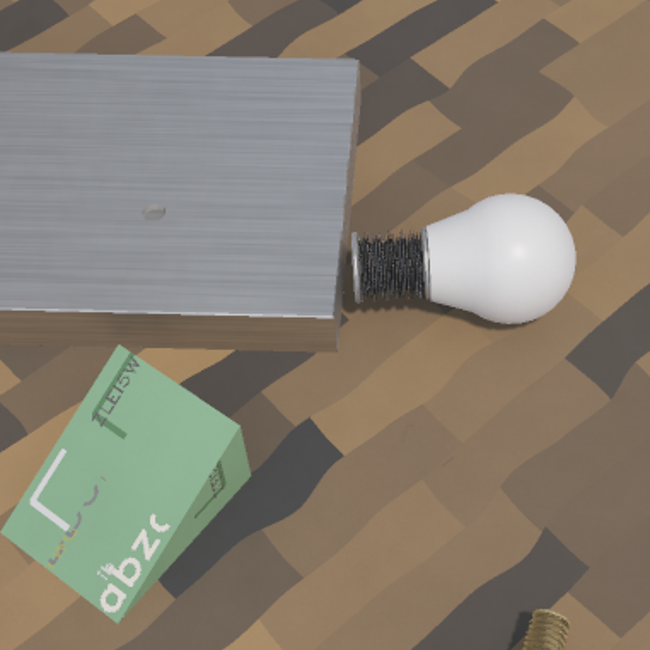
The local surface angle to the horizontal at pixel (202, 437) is 27 deg.
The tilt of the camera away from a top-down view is 35 deg.
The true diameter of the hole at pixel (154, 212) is 8 mm.
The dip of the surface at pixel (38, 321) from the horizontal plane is 90 deg.
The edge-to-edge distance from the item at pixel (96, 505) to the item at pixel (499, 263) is 65 mm.
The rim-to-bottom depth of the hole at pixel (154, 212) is 3 mm.
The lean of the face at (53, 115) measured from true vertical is 90 deg.
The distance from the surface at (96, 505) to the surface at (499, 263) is 151 mm.
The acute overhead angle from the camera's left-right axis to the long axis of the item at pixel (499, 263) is 1 deg.
